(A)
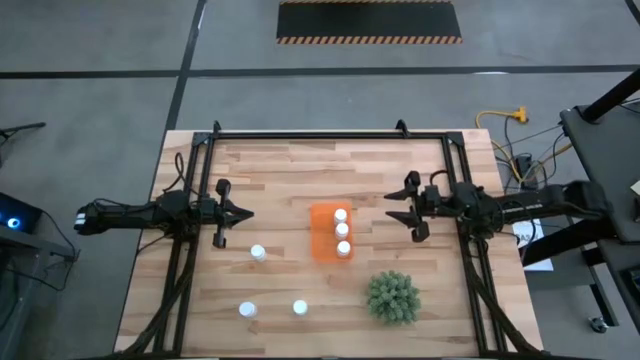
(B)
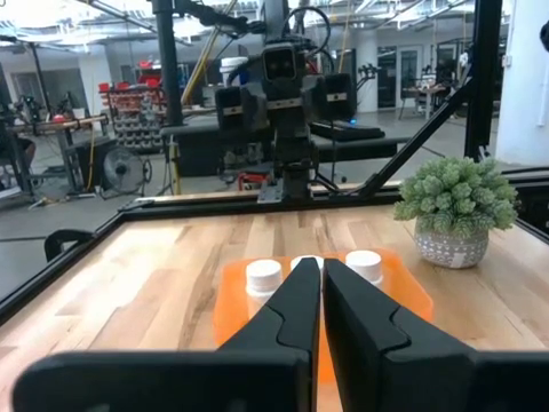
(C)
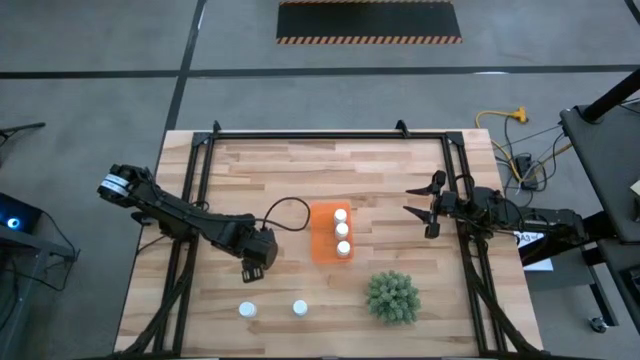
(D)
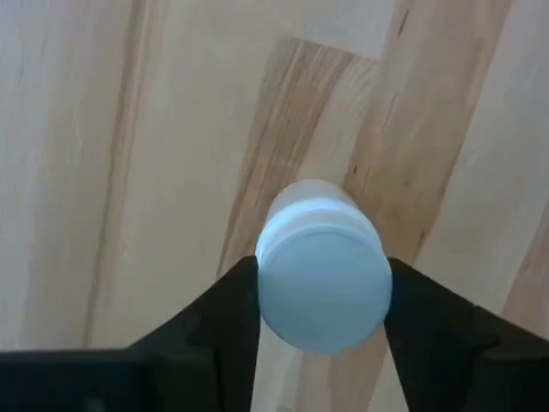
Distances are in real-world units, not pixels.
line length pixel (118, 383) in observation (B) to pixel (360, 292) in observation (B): 0.06 metres
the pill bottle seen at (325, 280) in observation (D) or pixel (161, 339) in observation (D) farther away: the pill bottle seen at (325, 280) in observation (D)
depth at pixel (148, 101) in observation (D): 0.16 metres
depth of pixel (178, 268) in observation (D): 0.17 metres
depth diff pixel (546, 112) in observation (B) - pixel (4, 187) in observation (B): -0.70 metres
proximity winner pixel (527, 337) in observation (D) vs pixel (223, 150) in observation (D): pixel (527, 337) in observation (D)
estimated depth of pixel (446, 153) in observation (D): 0.15 metres
